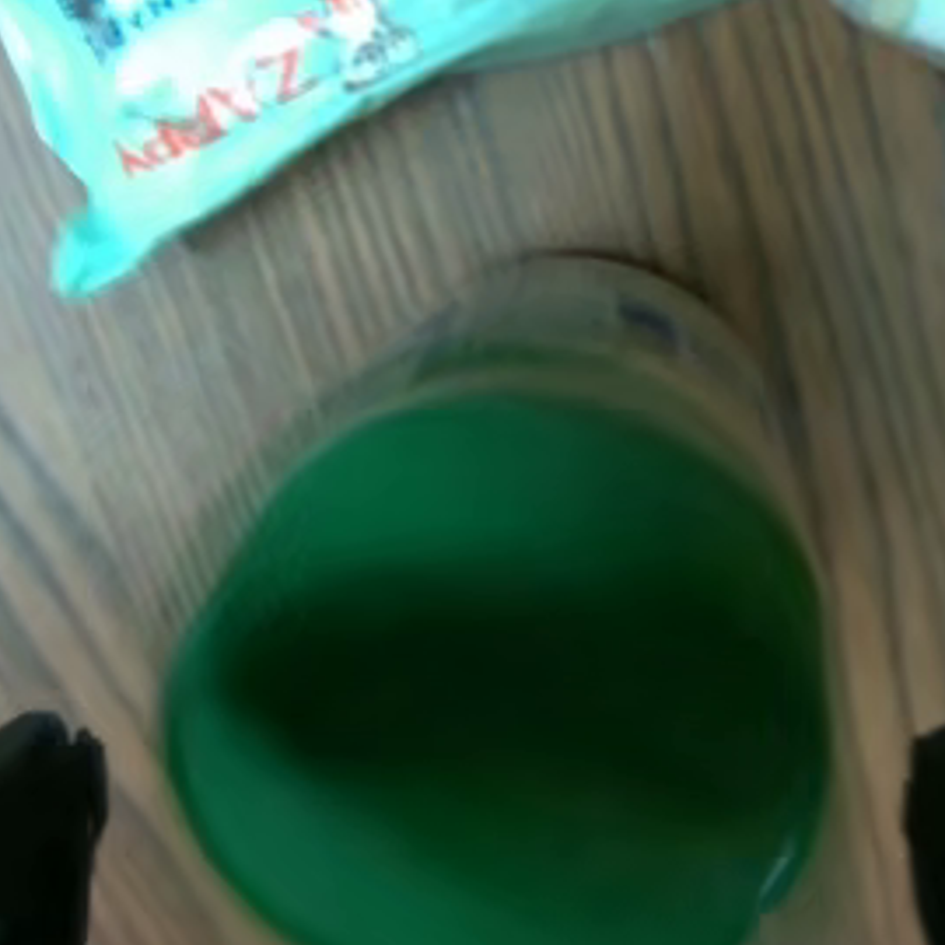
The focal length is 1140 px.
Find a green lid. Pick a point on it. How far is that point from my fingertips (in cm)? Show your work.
Where the fingertips would meet: at (523, 779), depth ≈ 9.5 cm
Green lid: at (502, 747), depth ≈ 9.2 cm
Ahead = object depth - fingertip depth = 9.2 - 9.5 = -0.3 cm
Right of the fingertips ≈ -0.2 cm
Down from the fingertips ≈ -0.4 cm
Straight-line distance = sqrt(ahead^2 + right^2 + down^2) = sqrt((-0.3)^2 + (-0.2)^2 + (-0.4)^2) = 0.5 cm
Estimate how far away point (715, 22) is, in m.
0.169
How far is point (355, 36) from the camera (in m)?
0.149
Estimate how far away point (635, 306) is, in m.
0.153
